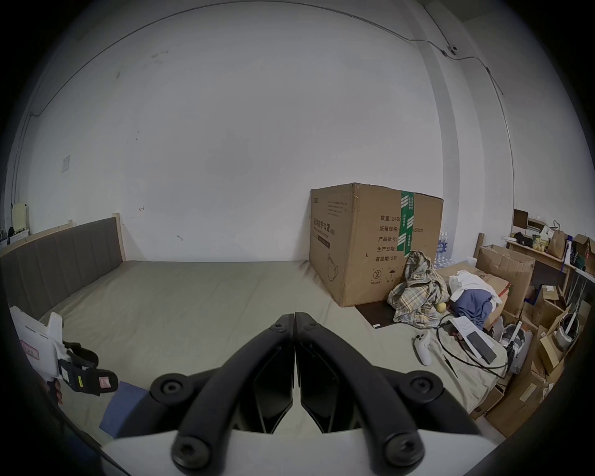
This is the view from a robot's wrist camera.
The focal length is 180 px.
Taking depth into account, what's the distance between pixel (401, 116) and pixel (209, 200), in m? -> 1.712 m.
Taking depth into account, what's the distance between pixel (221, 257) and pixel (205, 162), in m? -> 0.655 m.
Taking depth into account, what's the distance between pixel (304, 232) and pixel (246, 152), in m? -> 0.666 m.
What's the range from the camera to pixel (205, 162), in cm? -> 98.7 cm.
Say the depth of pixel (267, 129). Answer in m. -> 1.013 m.
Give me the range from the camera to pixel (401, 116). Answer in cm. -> 113.4 cm.
